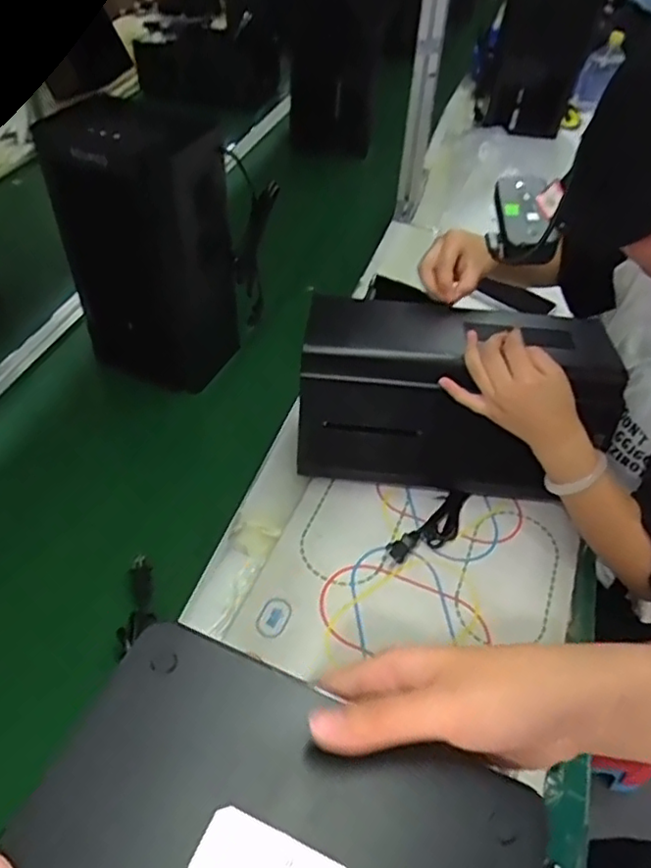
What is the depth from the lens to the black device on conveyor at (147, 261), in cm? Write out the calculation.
Edges: (115, 97), (198, 392)
Real size across the line of sight: about 41.9 cm
Apparent size = sqrt((198 - 115)^2 + (392 - 97)^2) = 306 px
Focal length: about 630 px
Distance = focal length * real size / apparent size = 630 * 41.9 / 306 = 86.3 cm
